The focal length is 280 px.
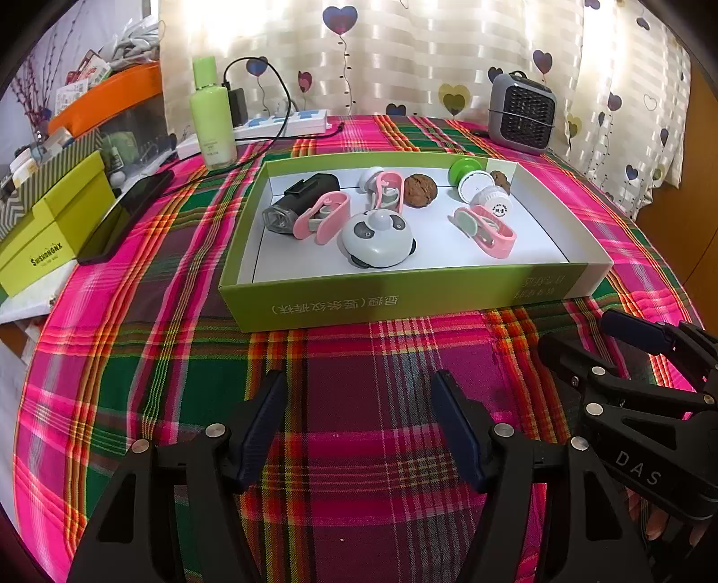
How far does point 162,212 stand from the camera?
0.738 feet

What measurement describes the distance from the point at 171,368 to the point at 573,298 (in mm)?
260

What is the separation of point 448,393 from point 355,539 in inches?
2.74

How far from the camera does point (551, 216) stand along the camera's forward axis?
186mm

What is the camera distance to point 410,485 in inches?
3.68

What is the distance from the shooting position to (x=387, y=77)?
39.4 cm

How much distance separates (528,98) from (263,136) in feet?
1.354

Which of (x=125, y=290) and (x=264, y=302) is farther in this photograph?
(x=125, y=290)

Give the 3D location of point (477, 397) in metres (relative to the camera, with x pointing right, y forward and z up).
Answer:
(0.056, 0.116, -0.043)

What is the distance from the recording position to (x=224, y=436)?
0.068 meters

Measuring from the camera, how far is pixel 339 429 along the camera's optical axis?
0.359 feet

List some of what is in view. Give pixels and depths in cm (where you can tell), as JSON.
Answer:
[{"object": "table", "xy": [135, 359], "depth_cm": 12.6}, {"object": "curtain", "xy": [449, 58]}]

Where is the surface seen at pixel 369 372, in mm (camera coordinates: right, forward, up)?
(5, 126, -32)

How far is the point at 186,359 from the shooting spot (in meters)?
0.128

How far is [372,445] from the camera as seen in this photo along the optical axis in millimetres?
105

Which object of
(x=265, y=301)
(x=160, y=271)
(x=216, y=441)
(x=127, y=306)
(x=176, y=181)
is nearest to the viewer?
(x=216, y=441)

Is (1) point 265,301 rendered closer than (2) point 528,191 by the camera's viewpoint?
Yes

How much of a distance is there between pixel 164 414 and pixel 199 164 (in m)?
0.351
